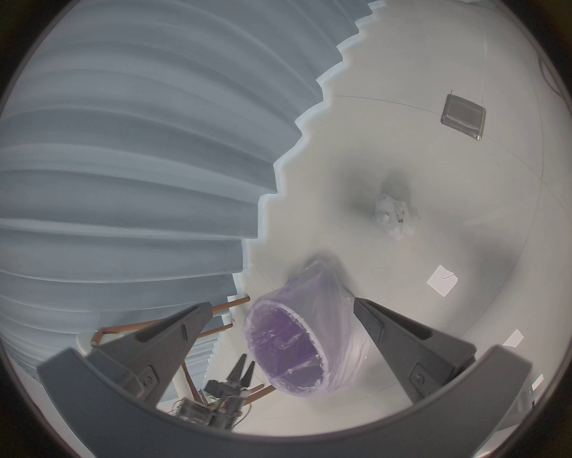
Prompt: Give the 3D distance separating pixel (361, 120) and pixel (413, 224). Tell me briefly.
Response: Straight-line distance, pixel (361, 120) to pixel (413, 224): 34.8 centimetres.

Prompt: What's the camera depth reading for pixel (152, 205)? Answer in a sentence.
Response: From the lens, pixel (152, 205) is about 37.6 centimetres away.

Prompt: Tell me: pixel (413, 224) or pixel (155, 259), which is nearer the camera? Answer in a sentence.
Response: Depth-wise, of pixel (413, 224) and pixel (155, 259), the nearer is pixel (413, 224).

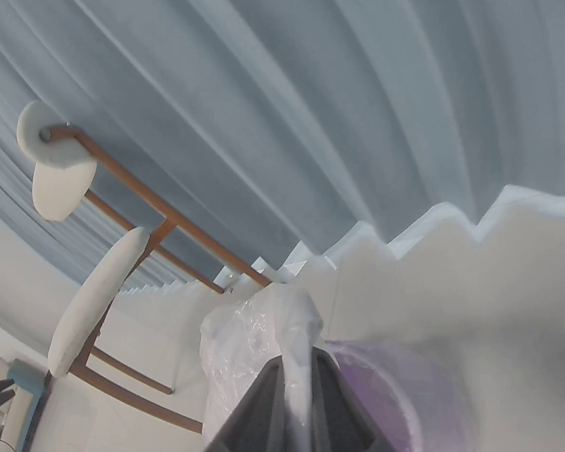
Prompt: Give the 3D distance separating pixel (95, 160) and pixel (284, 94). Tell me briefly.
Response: Straight-line distance, pixel (95, 160) to pixel (284, 94): 42.8 centimetres.

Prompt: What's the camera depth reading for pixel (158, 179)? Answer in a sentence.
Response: From the lens, pixel (158, 179) is about 71.7 centimetres away.

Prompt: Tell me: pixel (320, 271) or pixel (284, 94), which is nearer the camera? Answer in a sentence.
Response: Depth-wise, of pixel (320, 271) and pixel (284, 94), the nearer is pixel (284, 94).

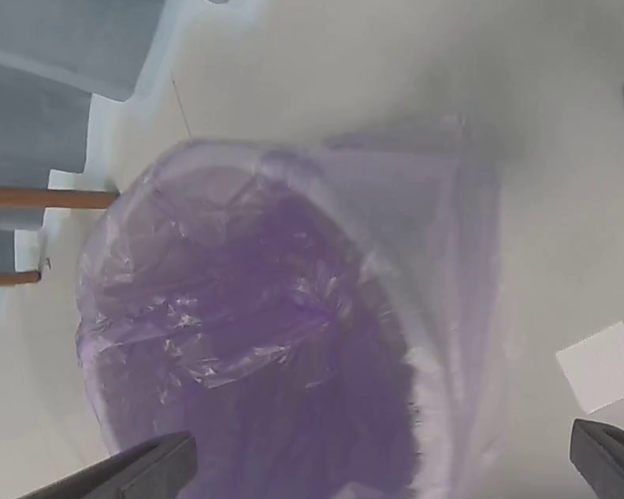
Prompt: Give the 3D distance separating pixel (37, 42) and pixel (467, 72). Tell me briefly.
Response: Straight-line distance, pixel (37, 42) to pixel (467, 72): 49.0 centimetres.

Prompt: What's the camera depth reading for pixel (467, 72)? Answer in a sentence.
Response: From the lens, pixel (467, 72) is about 34.8 centimetres away.

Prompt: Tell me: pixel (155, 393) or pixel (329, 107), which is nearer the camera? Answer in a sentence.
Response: Depth-wise, of pixel (155, 393) and pixel (329, 107), the nearer is pixel (155, 393).

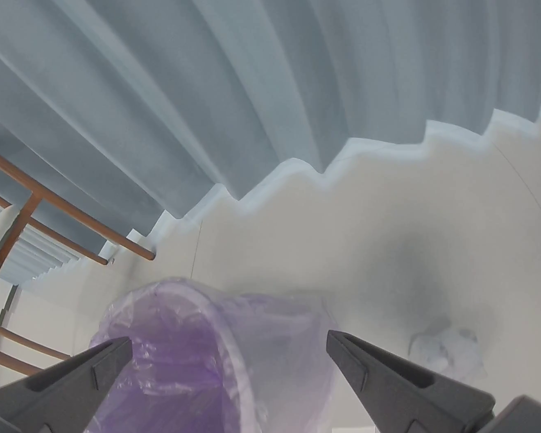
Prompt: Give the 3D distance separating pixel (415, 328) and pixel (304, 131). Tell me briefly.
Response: Straight-line distance, pixel (415, 328) to pixel (304, 131): 38.9 centimetres.

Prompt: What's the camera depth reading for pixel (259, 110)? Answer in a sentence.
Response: From the lens, pixel (259, 110) is about 43.9 centimetres away.

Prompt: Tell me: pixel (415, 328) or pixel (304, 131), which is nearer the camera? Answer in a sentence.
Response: Depth-wise, of pixel (415, 328) and pixel (304, 131), the nearer is pixel (415, 328).

